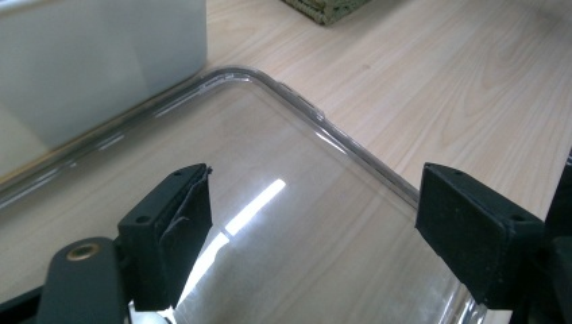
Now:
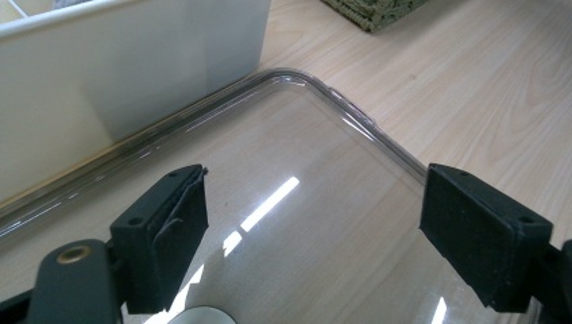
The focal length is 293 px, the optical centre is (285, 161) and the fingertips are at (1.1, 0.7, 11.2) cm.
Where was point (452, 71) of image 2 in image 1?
[407, 59]
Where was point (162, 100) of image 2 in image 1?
[99, 103]
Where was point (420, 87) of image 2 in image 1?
[373, 76]
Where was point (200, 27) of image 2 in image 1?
[123, 28]
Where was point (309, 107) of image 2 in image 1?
[258, 103]
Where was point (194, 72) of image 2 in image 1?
[128, 74]
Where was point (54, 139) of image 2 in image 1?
out of view
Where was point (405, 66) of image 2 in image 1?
[359, 57]
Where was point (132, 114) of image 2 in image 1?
[67, 119]
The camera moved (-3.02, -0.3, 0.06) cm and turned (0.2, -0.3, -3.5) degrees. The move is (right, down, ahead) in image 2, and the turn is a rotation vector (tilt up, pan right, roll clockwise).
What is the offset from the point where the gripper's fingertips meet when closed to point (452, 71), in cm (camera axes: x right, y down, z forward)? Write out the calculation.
Same point in image 1: (407, 59)
Lens distortion: small
Without the rotation = (407, 59) rotated by (-0.2, 0.3, 3.5) degrees = (415, 68)
Parallax in x = 415 − 452 = -37 px
Pixels from centre = 415 − 285 = 130 px
Depth = (focal length × move right − pixels from centre × move ahead) ÷ parallax = (293 × (-3.02) − 130 × 0.06) ÷ (-37) = (-884.86 − 7.8) ÷ (-37) = -892.66 ÷ (-37) = 24.1 cm
Right of the camera ≈ 13.9 cm
Down from the camera ≈ -7.4 cm
Offset = (right, down, depth) − fingertips = (13.9, -7.4, 24.1) − (1.1, 0.7, 11.2) = (12.8, -8.1, 12.9) cm
Between the fingers? no
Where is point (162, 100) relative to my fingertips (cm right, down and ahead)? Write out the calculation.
Same point in image 1: (99, 103)
Lens distortion: small
Without the rotation = (99, 103) rotated by (-0.2, 0.3, 3.5) degrees = (105, 93)
Parallax in x = 105 − 162 = -57 px
Pixels from centre = 105 − 285 = -180 px
Depth = (focal length × move right − pixels from centre × move ahead) ÷ parallax = (293 × (-3.02) − (-180) × 0.06) ÷ (-57) = (-884.86 − (-10.8)) ÷ (-57) = -874.06 ÷ (-57) = 15.3 cm
Right of the camera = (x − centre x) × depth ÷ focal length = (162 − 285) × 15.3 ÷ 293 = -6.4 cm
Down from the camera = (y − centre y) × depth ÷ focal length = (100 − 161) × 15.3 ÷ 293 = -3.2 cm
Offset = (right, down, depth) − fingertips = (-6.4, -3.2, 15.3) − (1.1, 0.7, 11.2) = (-7.5, -3.9, 4.1) cm
Between the fingers? no
